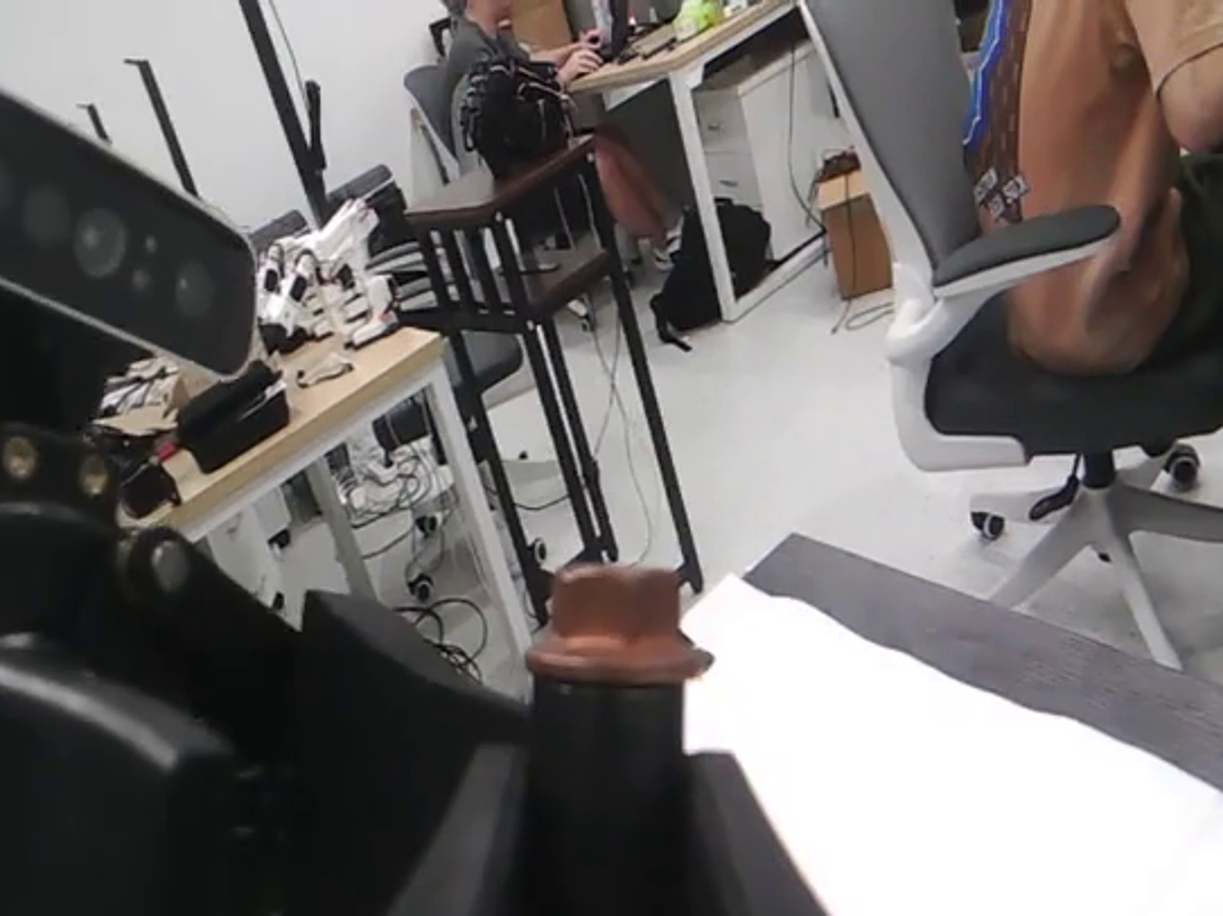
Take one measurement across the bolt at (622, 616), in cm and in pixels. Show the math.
True span ≈ 1.2 cm
Edge pixels: (618, 683), (625, 568)
Span in pixels = sqrt((625 - 618)^2 + (683 - 568)^2) = 115 px
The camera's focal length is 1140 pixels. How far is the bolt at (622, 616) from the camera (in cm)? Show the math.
Depth = focal length * true span / span in pixels = 1140 * 1.2 / 115 = 11.9 cm
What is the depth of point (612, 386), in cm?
309.4
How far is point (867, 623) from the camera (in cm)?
71.7
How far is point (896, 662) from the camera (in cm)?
67.3
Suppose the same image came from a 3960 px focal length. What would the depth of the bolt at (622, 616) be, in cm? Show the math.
Depth = focal length * true span / span in pixels = 3960 * 1.2 / 115 = 41.3 cm
